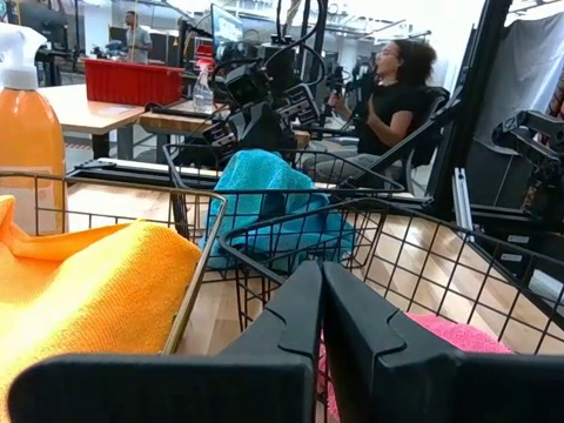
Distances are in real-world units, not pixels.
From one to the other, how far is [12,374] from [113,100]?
79.85 inches

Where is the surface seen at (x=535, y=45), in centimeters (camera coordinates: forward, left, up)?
(291.7, -198.3, 130.2)

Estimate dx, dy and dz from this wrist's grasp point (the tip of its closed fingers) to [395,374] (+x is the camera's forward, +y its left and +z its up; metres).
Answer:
(-0.055, -0.004, -0.003)

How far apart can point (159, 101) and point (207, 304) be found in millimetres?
1785

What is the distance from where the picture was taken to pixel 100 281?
0.726 feet

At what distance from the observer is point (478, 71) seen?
69.4 centimetres

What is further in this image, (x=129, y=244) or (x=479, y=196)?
(x=479, y=196)

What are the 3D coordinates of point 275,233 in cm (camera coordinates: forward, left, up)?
(47.3, 0.8, -2.7)

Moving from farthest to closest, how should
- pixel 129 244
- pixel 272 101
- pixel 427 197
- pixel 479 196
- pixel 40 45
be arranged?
pixel 479 196 > pixel 427 197 > pixel 272 101 > pixel 40 45 > pixel 129 244

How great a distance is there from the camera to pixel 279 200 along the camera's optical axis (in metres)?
0.471

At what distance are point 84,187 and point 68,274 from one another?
1.663 ft

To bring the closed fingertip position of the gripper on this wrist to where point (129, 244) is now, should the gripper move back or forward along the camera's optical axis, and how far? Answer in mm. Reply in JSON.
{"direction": "forward", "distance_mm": 137}

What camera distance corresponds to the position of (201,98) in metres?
2.111

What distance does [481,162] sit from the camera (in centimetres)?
333.9

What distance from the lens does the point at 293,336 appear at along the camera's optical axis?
63 mm

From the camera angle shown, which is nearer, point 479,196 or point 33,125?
point 33,125

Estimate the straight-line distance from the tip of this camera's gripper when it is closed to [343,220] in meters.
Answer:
0.395

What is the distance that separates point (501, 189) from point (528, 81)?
869mm

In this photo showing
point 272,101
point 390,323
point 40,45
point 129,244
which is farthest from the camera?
point 272,101

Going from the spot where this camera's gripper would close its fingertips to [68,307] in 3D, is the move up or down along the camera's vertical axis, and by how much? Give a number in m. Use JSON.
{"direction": "down", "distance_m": 0.033}

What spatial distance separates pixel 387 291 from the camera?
0.475 meters

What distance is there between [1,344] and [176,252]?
11.0cm

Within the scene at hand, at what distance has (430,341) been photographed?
0.205 ft

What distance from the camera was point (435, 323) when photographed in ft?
1.094

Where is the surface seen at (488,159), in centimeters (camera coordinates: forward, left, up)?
(325.9, -179.4, 45.4)

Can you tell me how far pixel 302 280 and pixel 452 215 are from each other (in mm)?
769

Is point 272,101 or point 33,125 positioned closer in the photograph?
point 33,125
